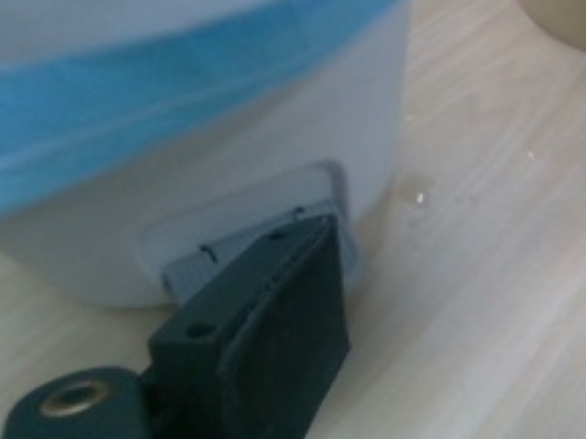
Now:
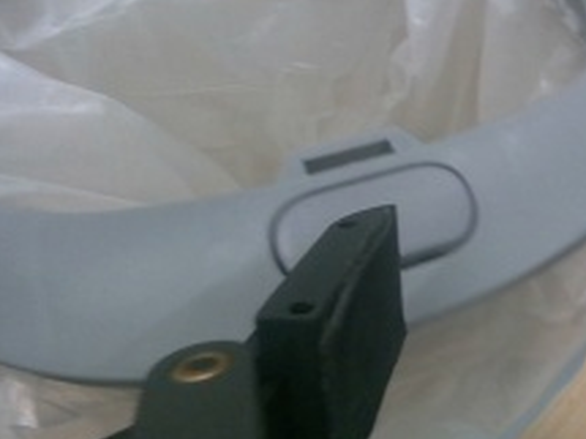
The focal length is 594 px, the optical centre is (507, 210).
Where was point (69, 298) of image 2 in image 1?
out of view
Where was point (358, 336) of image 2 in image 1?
on the gripper
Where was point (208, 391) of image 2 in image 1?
on the gripper
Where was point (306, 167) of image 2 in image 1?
out of view
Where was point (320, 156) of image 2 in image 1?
out of view
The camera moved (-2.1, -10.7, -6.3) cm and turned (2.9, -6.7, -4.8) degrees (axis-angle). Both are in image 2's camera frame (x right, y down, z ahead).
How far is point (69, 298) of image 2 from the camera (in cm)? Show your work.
Match in image 1: out of view, so can't triangulate
Depth by eye ≈ 10.9 cm
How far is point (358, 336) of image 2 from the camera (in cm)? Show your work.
Match in image 1: it moves with the camera, so can't triangulate
Depth by eye ≈ 7.7 cm
